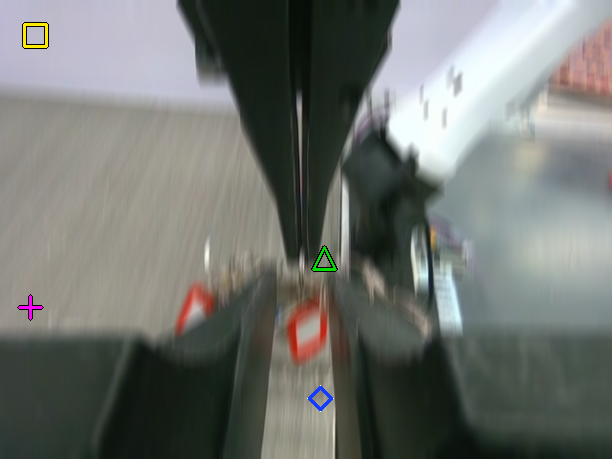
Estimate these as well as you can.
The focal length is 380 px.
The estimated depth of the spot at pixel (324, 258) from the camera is 43.4 centimetres.
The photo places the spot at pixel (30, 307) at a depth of 38.1 centimetres.
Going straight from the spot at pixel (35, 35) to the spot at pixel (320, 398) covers 68.2 centimetres.
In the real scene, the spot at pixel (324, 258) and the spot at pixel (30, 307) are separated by 31.3 centimetres, point to point.
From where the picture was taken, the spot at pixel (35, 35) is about 58.5 centimetres away.
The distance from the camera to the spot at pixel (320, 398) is 34.1 centimetres.
